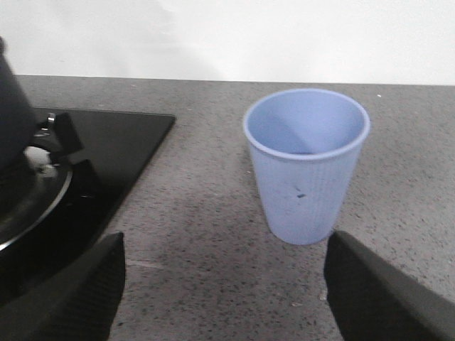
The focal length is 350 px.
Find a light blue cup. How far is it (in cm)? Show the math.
Pixel: (307, 134)
Endpoints: (297, 89), (331, 227)
Apparent size = sqrt((331 - 297)^2 + (227 - 89)^2) = 142 px
Real size: about 11.3 cm
Distance from the camera = focal length * real size / apparent size = 350 * 11.3 / 142 = 27.9 cm
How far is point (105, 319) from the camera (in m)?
0.093
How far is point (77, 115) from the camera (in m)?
0.473
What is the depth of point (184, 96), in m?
0.496
